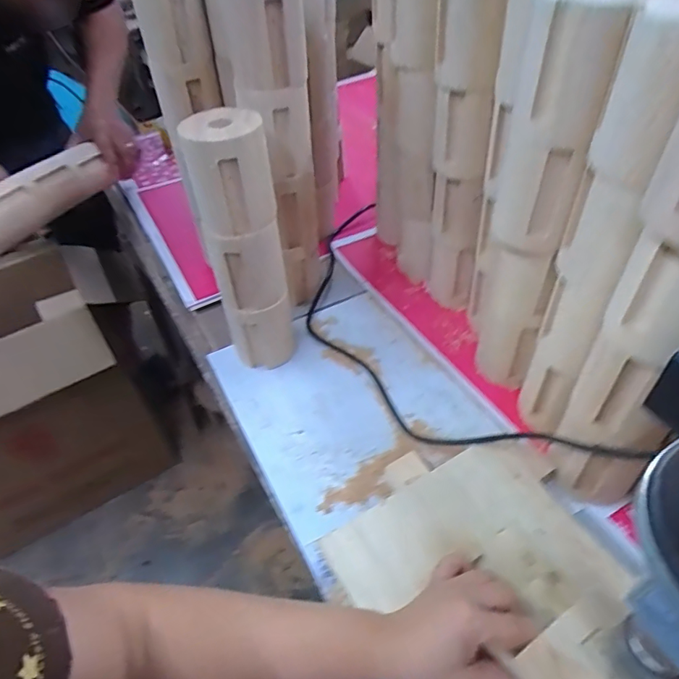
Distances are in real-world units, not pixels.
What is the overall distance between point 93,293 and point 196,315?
52.6cm

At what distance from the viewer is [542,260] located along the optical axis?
0.465 m

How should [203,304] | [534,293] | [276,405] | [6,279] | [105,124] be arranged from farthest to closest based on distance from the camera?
[6,279]
[105,124]
[203,304]
[276,405]
[534,293]

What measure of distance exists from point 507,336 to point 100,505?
44.58 inches

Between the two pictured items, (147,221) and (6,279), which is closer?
(147,221)

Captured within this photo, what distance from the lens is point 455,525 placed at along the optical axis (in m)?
0.444

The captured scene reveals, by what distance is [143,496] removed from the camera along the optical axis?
1280 mm

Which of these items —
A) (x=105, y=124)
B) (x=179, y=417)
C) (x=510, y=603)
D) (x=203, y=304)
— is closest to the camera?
(x=510, y=603)

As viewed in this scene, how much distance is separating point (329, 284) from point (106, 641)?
52.6 cm

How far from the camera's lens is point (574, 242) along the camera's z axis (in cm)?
41.8

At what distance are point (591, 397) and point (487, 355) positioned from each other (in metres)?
0.203

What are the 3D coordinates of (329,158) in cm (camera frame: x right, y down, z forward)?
(-1.5, -27.8, 75.2)

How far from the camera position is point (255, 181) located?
486 mm

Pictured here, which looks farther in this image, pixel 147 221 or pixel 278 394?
pixel 147 221

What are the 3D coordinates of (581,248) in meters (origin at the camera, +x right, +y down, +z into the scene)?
(0.204, -0.076, 0.413)

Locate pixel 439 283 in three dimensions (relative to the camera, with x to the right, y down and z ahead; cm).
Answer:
(14.5, -8.1, 71.2)

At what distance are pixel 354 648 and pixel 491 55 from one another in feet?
1.727

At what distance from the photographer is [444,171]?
0.590 metres

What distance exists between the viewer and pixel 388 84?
25.32 inches

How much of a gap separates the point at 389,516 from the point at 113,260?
933mm

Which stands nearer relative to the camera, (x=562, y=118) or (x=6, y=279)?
(x=562, y=118)

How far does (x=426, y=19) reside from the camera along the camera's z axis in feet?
1.664

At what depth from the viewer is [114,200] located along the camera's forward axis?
3.311ft
